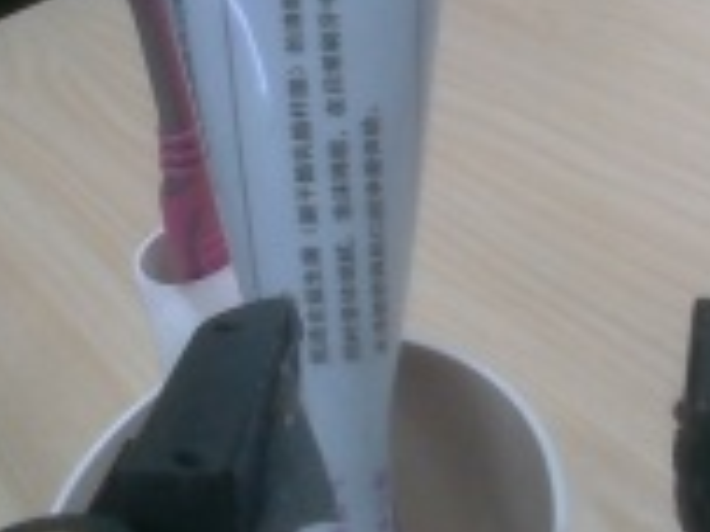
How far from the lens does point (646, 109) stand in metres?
0.376

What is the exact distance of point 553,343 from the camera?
11.65 inches

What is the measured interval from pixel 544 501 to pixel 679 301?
0.165 meters

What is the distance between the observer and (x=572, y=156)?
363mm

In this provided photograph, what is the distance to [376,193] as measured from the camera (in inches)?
5.49

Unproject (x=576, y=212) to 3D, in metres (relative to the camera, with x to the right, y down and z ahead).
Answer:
(0.075, -0.018, 0.339)

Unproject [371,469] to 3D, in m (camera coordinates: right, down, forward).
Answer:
(0.002, 0.029, 0.145)

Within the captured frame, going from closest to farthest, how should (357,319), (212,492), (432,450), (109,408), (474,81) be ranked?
(212,492) < (357,319) < (432,450) < (109,408) < (474,81)

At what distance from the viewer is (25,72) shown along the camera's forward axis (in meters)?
0.497

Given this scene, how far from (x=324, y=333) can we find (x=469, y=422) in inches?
1.61

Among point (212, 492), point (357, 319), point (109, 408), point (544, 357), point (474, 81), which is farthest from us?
point (474, 81)

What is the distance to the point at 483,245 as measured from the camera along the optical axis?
0.336 m

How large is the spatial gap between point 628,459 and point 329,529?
5.46 inches

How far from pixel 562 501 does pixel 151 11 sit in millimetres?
97

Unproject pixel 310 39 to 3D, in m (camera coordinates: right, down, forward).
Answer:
(-0.006, -0.029, 0.134)

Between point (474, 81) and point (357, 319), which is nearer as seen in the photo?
point (357, 319)

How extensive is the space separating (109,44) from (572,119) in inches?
9.46

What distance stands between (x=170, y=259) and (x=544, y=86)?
0.242 metres

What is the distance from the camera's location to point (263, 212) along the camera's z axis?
14.0 centimetres

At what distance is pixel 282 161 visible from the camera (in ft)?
0.452

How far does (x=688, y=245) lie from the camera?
12.46 inches

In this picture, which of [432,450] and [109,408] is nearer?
[432,450]

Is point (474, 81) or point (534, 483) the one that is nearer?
point (534, 483)
